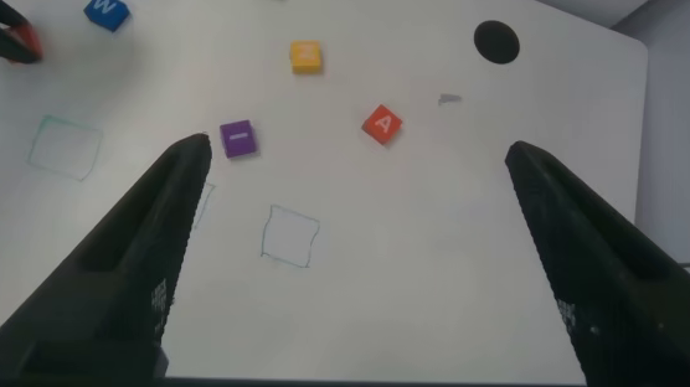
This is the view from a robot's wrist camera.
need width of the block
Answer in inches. Roughly 1.3 inches.
